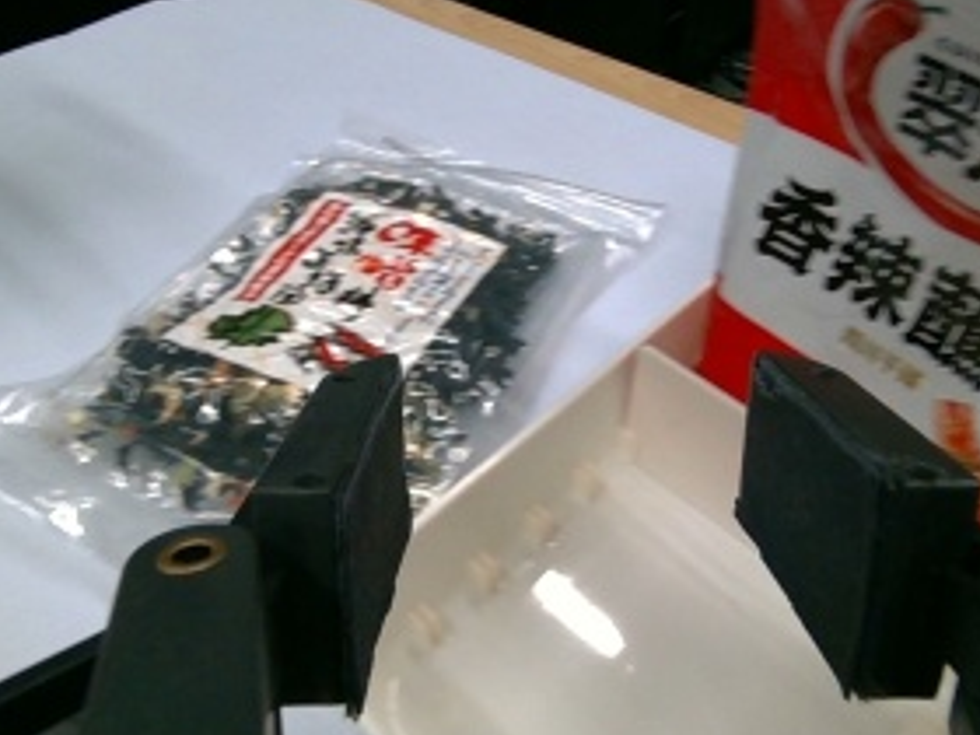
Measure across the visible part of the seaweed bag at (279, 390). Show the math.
True size ≈ 27.7 cm
Edge pixels: (66, 531), (586, 189)
Size in pixels = √((586 - 66)² + (531 - 189)²) = 622 px
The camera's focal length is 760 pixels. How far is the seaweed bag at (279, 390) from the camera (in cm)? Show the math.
Depth = focal length · true size / size in pixels = 760 · 27.7 / 622 = 33.8 cm
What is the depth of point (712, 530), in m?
0.266
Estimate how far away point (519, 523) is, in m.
0.250
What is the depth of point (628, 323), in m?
0.343
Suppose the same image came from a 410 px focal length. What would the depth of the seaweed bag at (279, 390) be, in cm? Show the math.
Depth = focal length · true size / size in pixels = 410 · 27.7 / 622 = 18.3 cm
